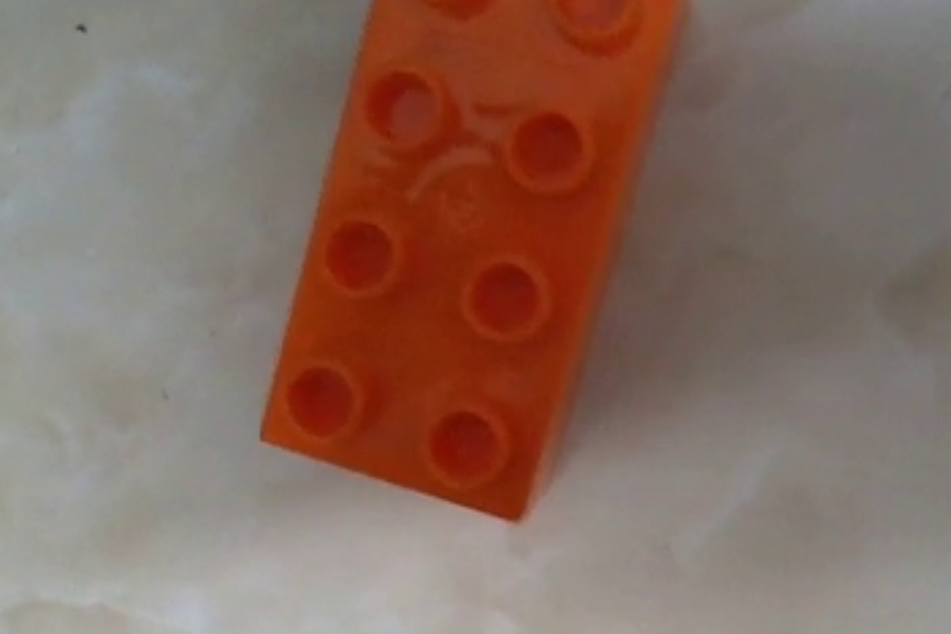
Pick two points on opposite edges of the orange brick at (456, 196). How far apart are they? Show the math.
Real size ≈ 3.1 cm
Edge pixels: (329, 161), (616, 240)
Size in pixels = √((616 − 329)² + (240 − 161)²) = 298 px
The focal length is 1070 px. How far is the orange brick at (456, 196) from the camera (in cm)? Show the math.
Depth = focal length × real size / size in pixels = 1070 × 3.1 / 298 = 11.1 cm
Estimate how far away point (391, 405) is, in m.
0.11
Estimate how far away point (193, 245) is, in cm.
13.7
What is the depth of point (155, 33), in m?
0.14
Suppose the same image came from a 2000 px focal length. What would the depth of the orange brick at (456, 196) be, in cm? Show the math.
Depth = focal length × real size / size in pixels = 2000 × 3.1 / 298 = 20.8 cm
